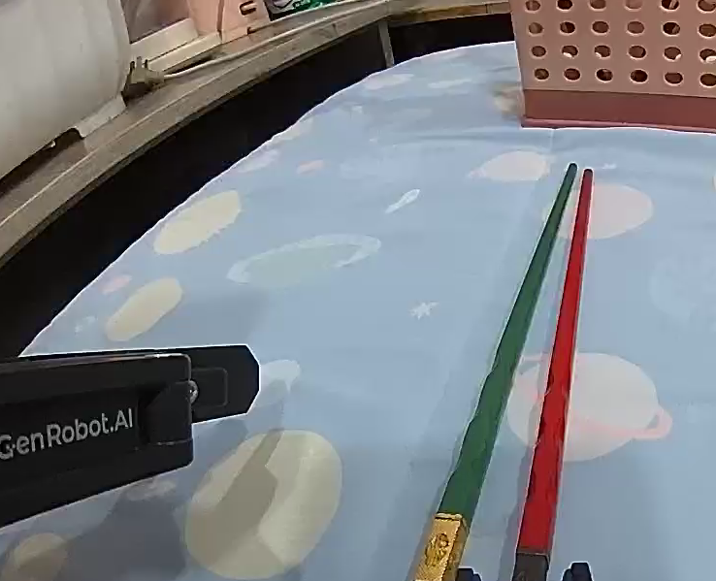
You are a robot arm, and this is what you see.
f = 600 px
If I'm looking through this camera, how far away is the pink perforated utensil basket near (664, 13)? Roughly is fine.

Approximately 0.26 meters.

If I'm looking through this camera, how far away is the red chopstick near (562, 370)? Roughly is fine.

Approximately 0.16 meters.

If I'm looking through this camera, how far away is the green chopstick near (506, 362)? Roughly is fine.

Approximately 0.18 meters.

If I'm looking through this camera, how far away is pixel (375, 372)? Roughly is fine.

Approximately 0.19 meters.

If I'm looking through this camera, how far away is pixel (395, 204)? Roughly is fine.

Approximately 0.29 meters.

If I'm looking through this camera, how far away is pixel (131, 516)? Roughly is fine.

Approximately 0.18 meters.

